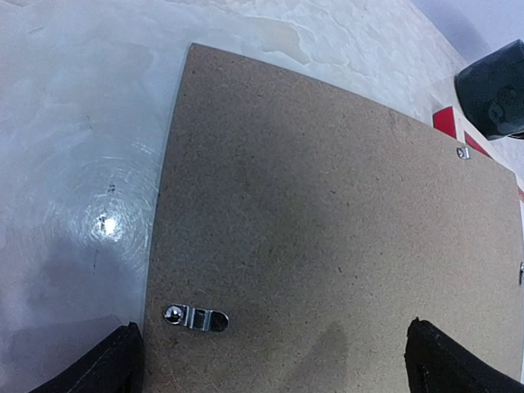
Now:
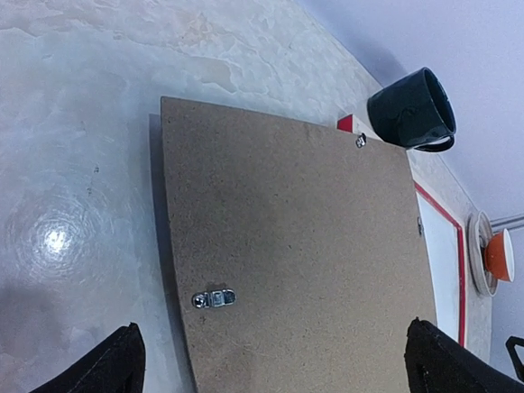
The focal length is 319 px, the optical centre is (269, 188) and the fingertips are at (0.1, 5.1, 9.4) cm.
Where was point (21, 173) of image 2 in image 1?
[0, 203]
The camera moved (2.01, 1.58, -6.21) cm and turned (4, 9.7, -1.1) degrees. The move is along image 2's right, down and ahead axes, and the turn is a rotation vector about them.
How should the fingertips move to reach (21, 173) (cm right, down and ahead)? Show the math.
Match in image 1: (0, 203)
Lens distortion: noticeable, but triangulation still works here
Without the rotation = (0, 203) rotated by (-4, -9.7, 1.1) degrees = (-112, 224)
Disparity in x = -112 - 21 = -133 px
Pixels from centre = -112 - 269 = -381 px
Depth = (focal length × move right - pixels from centre × move ahead) / disparity = (319 × 2.01 - (-381) × (-6.21)) / (-133) = (641.19 - 2366.01) / (-133) = -1724.82 / (-133) = 13.0 cm
Right of the camera ≈ -12.8 cm
Down from the camera ≈ -0.8 cm
Offset = (right, down, depth) - fingertips = (-12.8, -0.8, 13.0) - (0.1, 5.1, 9.4) = (-12.9, -5.9, 3.6) cm
Between the fingers? no
